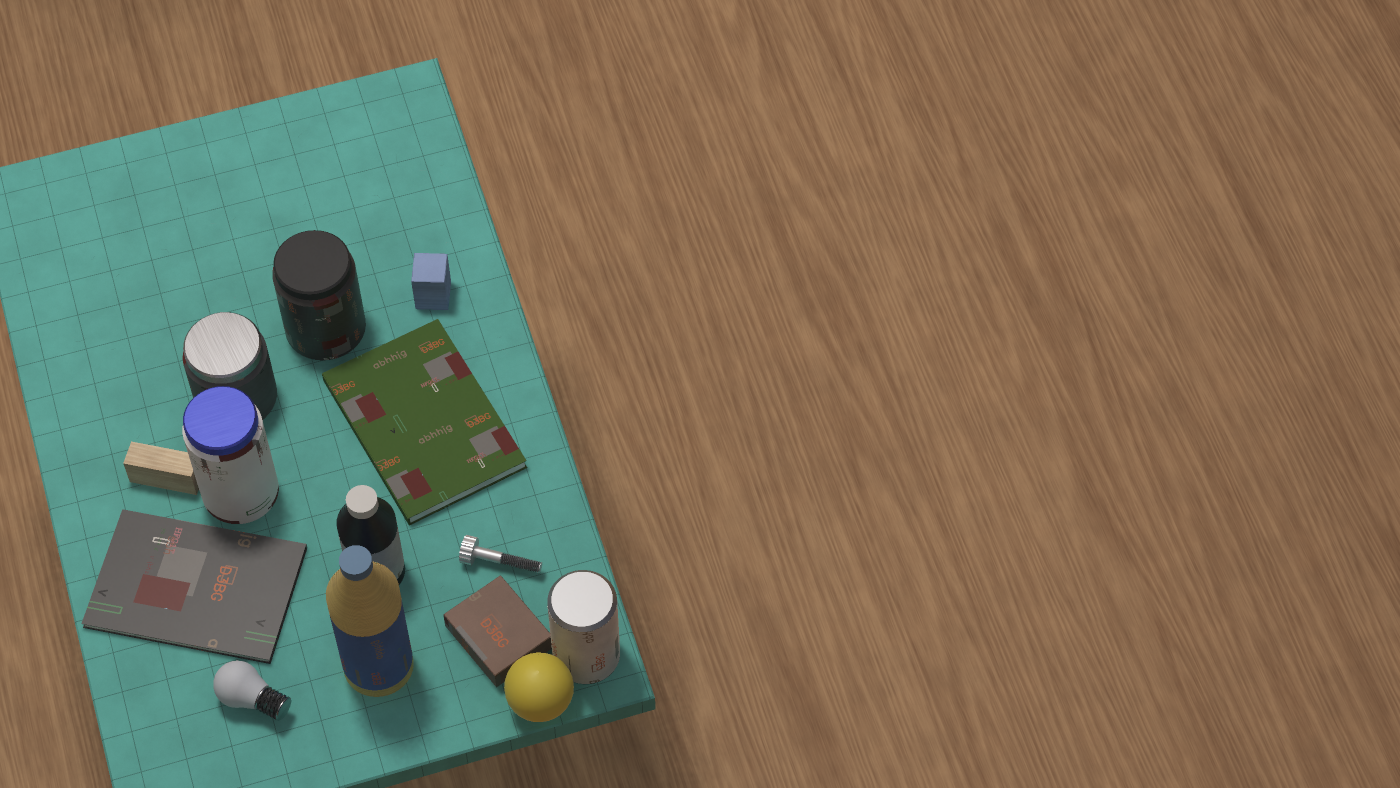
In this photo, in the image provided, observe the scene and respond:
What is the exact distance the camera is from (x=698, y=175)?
391.0cm

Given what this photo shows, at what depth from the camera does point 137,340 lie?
9.859 feet

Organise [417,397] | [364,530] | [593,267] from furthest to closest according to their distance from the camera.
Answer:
[593,267] → [417,397] → [364,530]

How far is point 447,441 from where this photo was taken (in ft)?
9.593

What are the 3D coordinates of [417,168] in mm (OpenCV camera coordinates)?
(-307, -245, 3119)

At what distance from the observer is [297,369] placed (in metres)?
2.986

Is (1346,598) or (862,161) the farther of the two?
(862,161)

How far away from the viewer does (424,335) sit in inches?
117.71

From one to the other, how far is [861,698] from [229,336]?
3.315 feet

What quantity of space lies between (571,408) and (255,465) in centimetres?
94.8

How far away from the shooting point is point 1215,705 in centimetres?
350.1

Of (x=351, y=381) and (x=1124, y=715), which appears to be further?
(x=1124, y=715)

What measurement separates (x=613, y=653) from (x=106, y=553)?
1.722 feet

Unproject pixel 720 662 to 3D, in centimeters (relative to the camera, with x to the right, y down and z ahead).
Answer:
(2.5, 33.0, 353.1)

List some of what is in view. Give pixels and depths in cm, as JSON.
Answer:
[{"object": "box", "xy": [497, 629], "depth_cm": 280.0}, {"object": "book", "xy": [195, 586], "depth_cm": 284.5}]

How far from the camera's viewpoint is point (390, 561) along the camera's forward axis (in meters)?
2.805

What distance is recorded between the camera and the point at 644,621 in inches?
140.17

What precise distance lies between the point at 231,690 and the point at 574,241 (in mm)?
1237
